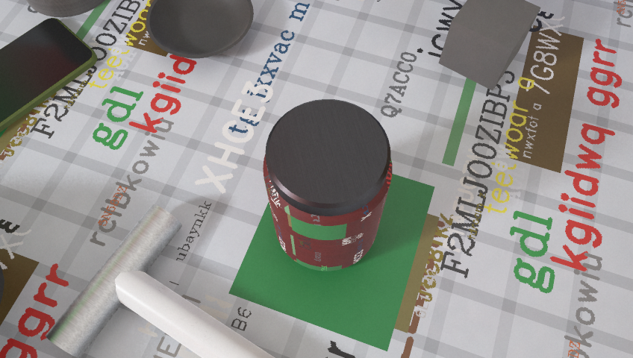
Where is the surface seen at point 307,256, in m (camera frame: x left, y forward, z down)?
(0.006, 0.352, 0.052)

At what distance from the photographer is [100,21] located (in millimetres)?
489

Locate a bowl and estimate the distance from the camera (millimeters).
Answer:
[198,25], 481 millimeters

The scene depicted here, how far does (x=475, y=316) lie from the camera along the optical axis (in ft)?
1.20

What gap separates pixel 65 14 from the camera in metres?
0.49

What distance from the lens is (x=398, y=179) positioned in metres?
0.41

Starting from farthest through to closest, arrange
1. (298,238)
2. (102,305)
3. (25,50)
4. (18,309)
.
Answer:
1. (25,50)
2. (18,309)
3. (102,305)
4. (298,238)

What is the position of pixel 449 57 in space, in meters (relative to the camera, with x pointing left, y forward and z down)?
(-0.115, 0.451, -0.105)

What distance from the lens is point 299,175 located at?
0.941 ft

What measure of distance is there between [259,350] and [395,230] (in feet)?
0.43

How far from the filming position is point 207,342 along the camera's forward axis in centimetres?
33.5

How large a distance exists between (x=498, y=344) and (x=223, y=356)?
185 millimetres

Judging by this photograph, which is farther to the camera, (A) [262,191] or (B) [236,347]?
(A) [262,191]

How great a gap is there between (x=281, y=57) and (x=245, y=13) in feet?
0.18

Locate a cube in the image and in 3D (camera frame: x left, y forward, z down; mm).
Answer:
(487,38), at (-134, 410, -110)

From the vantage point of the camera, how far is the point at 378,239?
0.39m

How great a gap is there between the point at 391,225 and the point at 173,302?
0.17 m

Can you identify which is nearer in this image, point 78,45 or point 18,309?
point 18,309

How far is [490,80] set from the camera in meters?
0.44
